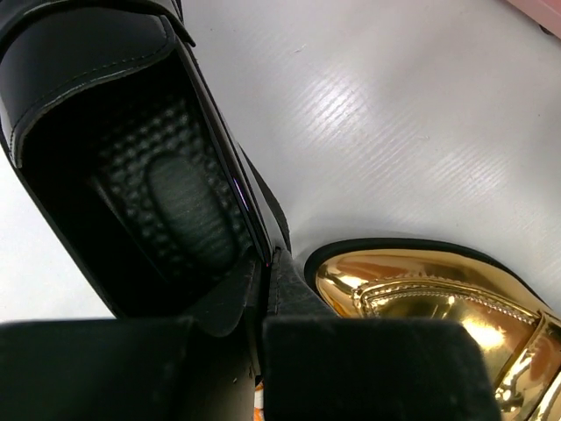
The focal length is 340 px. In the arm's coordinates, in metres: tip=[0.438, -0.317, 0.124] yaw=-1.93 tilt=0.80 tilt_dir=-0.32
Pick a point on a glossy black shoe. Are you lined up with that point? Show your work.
Glossy black shoe: pixel (119, 146)
Spot straight below the gripper: (280, 226)
Gap right in the picture ≈ -0.077 m
Gap up in the picture ≈ 0.049 m
Picture right, in the arm's axes = (cos(yaw), sin(yaw)) = (cos(-1.93), sin(-1.93)) = (-0.352, -0.936)
Picture up, in the arm's axes = (-sin(yaw), cos(yaw)) = (0.936, -0.352)
Move = gap right × picture right + gap up × picture up = -0.077 × (-0.352, -0.936) + 0.049 × (0.936, -0.352) = (0.073, 0.055) m
Target = tip + move = (0.438, -0.317) + (0.073, 0.055) = (0.511, -0.262) m
Length of the move = √(0.073² + 0.055²) = 0.091 m
Lined up (within 0.02 m)? 0.091 ≥ 0.02, so no
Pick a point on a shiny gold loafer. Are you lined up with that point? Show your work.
Shiny gold loafer: pixel (388, 278)
Spot straight below the gripper: (280, 226)
Gap right in the picture ≈ 0.067 m
Gap up in the picture ≈ -0.027 m
Picture right, in the arm's axes = (cos(yaw), sin(yaw)) = (cos(-1.93), sin(-1.93)) = (-0.352, -0.936)
Picture up, in the arm's axes = (-sin(yaw), cos(yaw)) = (0.936, -0.352)
Move = gap right × picture right + gap up × picture up = 0.067 × (-0.352, -0.936) + (-0.027) × (0.936, -0.352) = (-0.049, -0.053) m
Target = tip + move = (0.438, -0.317) + (-0.049, -0.053) = (0.389, -0.370) m
Length of the move = √((-0.049)² + (-0.053)²) = 0.072 m
Lined up (within 0.02 m)? 0.072 ≥ 0.02, so no
